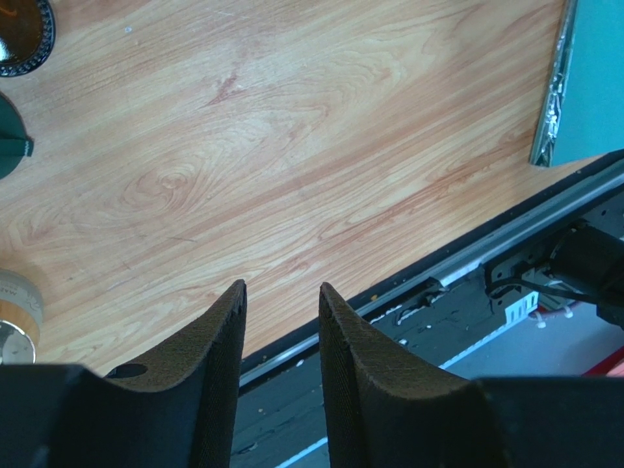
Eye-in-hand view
What distance is point (480, 352) from the camera at? (in cm) Answer: Approx. 49.5 centimetres
point (192, 197) or point (517, 229) nearer to camera Answer: Point (192, 197)
What is the direct line distance between point (517, 229) and point (57, 268)? (in cm) Answer: Approx. 40.0 centimetres
